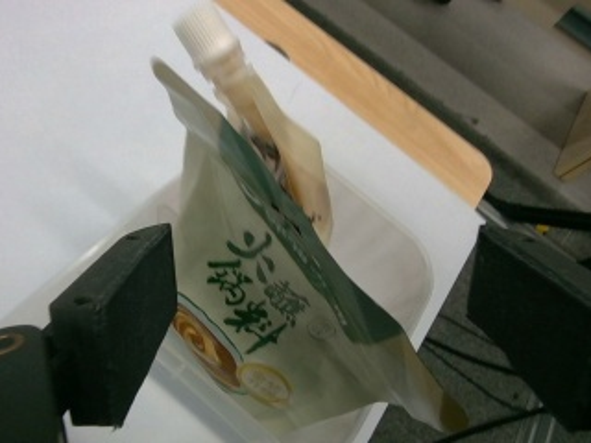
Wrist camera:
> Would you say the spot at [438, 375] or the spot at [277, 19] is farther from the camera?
The spot at [438, 375]
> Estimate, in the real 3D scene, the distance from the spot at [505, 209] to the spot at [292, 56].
1008 mm
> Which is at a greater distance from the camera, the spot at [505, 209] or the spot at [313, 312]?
The spot at [505, 209]
